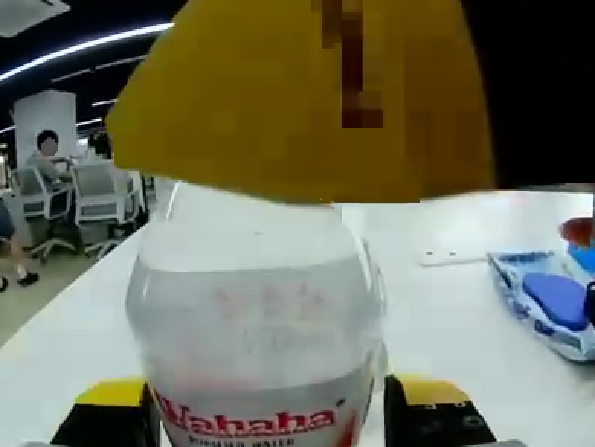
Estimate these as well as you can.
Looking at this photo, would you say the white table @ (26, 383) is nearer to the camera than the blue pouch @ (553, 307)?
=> yep
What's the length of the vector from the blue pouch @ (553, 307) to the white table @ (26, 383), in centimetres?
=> Roughly 44.5 centimetres in a straight line.
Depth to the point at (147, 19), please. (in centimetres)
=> I'd say 335.0 centimetres.
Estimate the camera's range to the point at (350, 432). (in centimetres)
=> 6.8 centimetres or so.
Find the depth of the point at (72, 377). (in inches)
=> 7.0 inches, roughly.
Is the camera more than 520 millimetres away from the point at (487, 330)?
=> nope
